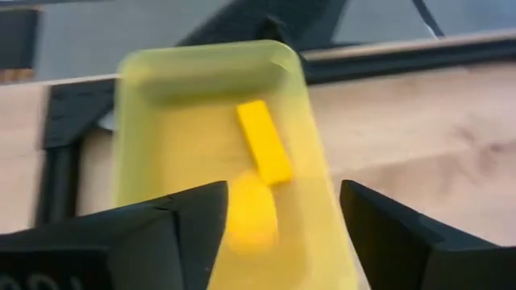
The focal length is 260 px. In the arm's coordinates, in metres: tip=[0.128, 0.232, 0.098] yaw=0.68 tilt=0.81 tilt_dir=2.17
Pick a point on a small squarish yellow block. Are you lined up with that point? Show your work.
Small squarish yellow block: at (251, 224)
Where the gripper would land, going straight down: (262, 233)
Error right in the picture ≈ -0.008 m
Error up in the picture ≈ 0.008 m
Picture right, in the arm's axes = (cos(yaw), sin(yaw)) = (cos(0.68), sin(0.68)) = (0.778, 0.629)
Picture up, in the arm's axes = (-sin(yaw), cos(yaw)) = (-0.629, 0.778)
Move = error right * picture right + error up * picture up = -0.008 * (0.778, 0.629) + 0.008 * (-0.629, 0.778) = (-0.011, 0.001) m
Target = tip + move = (0.128, 0.232) + (-0.011, 0.001) = (0.117, 0.233) m
Distance to move = sqrt((-0.011)^2 + 0.001^2) = 0.011 m
Lined up (within 0.02 m)? 0.011 < 0.02, so yes
